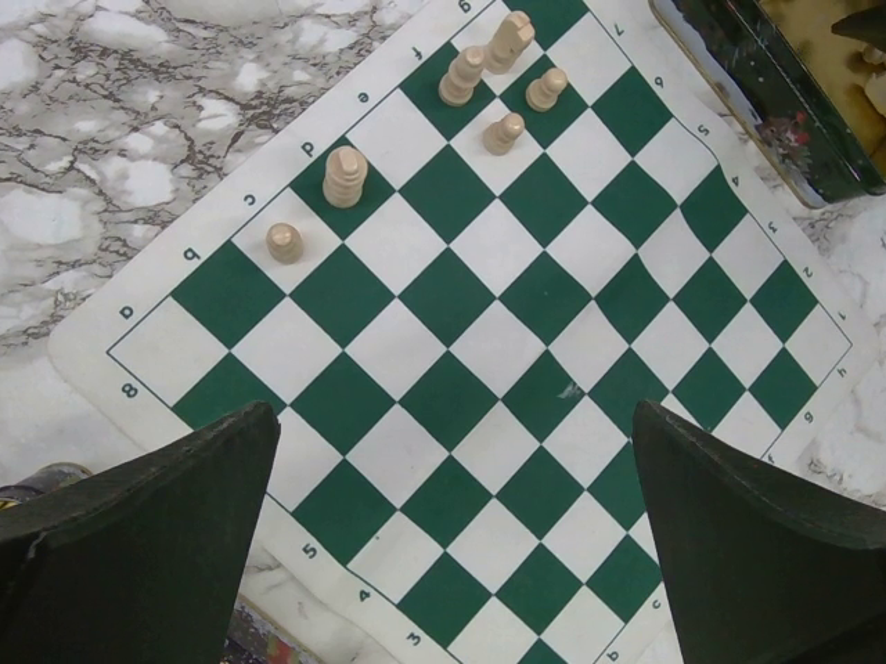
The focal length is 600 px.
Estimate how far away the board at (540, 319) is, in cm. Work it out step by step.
True size ≈ 33.1 cm
Opposite edges: (276, 556), (736, 144)
Apparent size = √((736 - 276)² + (556 - 144)²) = 618 px
Depth = focal length · true size / apparent size = 600 · 33.1 / 618 = 32.1 cm
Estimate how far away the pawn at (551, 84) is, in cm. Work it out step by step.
True size ≈ 2.5 cm
Opposite edges: (530, 106), (564, 72)
Apparent size = √((564 - 530)² + (106 - 72)²) = 48 px
Depth = focal length · true size / apparent size = 600 · 2.5 / 48 = 31.2 cm
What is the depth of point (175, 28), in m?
0.272
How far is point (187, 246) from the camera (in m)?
0.274
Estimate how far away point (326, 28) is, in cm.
28.9
